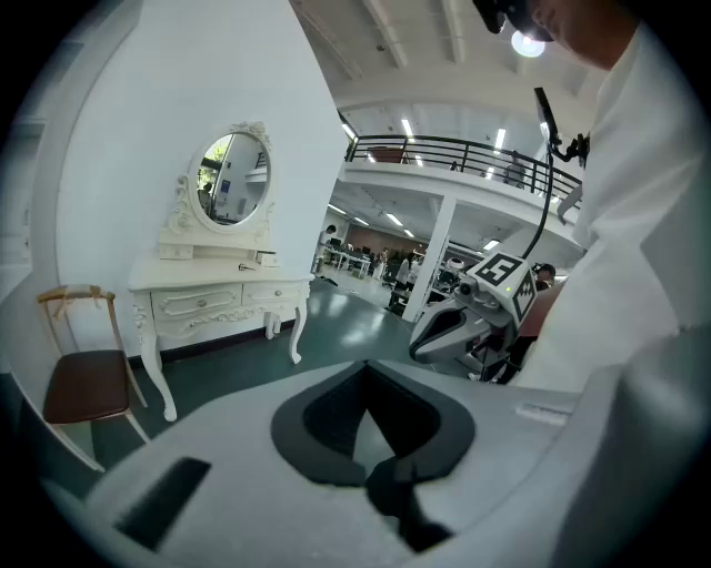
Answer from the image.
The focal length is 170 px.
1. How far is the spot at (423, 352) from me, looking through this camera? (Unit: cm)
18
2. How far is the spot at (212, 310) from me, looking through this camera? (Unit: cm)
65
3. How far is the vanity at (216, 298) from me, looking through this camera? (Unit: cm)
66
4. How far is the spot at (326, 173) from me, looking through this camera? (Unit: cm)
151
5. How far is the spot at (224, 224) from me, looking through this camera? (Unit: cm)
90
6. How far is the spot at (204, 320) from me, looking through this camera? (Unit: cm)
62
